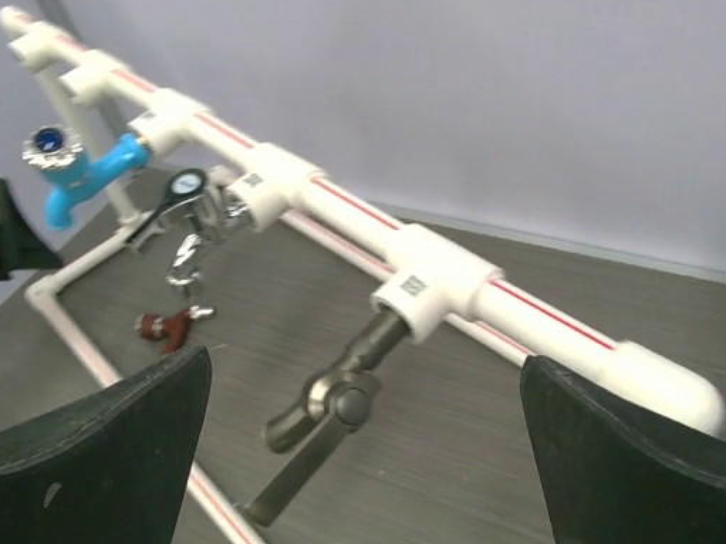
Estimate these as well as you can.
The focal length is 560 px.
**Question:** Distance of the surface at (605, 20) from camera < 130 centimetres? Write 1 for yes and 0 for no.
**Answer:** 1

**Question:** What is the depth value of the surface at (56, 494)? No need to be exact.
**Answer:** Approximately 8 centimetres.

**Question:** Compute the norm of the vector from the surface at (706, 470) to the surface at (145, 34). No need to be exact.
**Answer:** Just about 105 centimetres.

